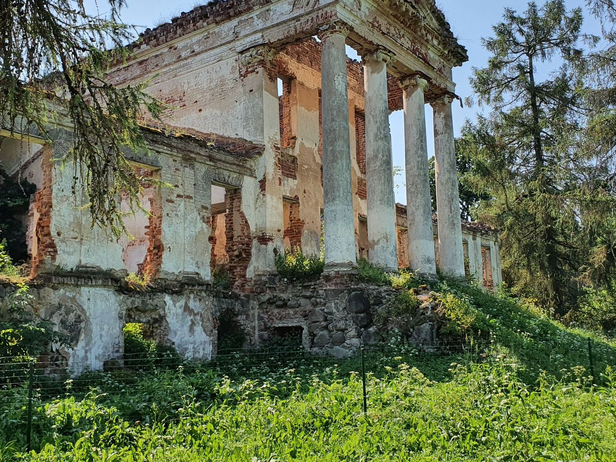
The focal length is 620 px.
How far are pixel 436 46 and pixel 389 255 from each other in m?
6.54

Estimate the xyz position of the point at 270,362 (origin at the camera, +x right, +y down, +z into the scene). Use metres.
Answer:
(-0.72, 2.53, 12.00)

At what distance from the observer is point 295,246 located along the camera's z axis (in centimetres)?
1593

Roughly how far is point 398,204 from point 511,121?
5.24 meters

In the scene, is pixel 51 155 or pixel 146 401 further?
pixel 51 155

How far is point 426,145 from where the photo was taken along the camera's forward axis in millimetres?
16153

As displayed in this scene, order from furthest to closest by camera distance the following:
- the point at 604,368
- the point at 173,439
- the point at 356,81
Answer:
the point at 356,81 → the point at 604,368 → the point at 173,439

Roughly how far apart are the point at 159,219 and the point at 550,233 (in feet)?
47.7

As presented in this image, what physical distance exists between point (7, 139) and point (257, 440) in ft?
54.8

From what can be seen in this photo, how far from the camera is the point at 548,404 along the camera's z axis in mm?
7784

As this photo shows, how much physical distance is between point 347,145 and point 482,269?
14.8 metres

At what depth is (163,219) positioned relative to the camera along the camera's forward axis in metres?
12.2

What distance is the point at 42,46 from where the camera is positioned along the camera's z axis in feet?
19.4

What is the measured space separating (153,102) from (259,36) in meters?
9.21

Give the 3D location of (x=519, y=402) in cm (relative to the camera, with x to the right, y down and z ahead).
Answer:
(260, 211, 785)

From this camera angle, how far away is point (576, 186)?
2063cm

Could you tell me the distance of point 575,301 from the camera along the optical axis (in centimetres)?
2224

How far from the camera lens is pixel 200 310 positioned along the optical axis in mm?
12522

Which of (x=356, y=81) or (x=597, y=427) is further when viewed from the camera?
(x=356, y=81)

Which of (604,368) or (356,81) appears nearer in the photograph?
(604,368)

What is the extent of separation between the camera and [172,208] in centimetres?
1240

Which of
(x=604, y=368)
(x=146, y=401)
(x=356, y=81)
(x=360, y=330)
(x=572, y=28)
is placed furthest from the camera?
(x=572, y=28)

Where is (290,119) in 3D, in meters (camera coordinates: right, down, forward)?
(-0.46, -2.95, 16.50)
